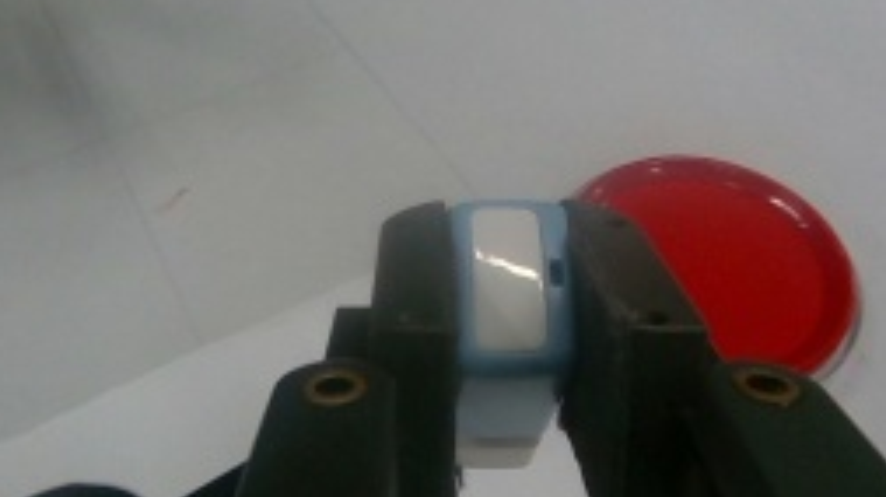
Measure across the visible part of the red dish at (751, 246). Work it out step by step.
True size ≈ 7.3 cm
Edge pixels: (656, 158), (838, 357)
Size in the image = √((838 - 656)² + (357 - 158)²) = 270 px
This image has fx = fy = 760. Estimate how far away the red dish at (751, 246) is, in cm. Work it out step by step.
Depth = focal length · true size / size in the image = 760 · 7.3 / 270 = 20.5 cm
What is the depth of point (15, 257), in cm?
22.5
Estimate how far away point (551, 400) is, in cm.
9.2
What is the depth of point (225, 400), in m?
0.19
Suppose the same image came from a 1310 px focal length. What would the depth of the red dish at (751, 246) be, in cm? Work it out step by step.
Depth = focal length · true size / size in the image = 1310 · 7.3 / 270 = 35.4 cm
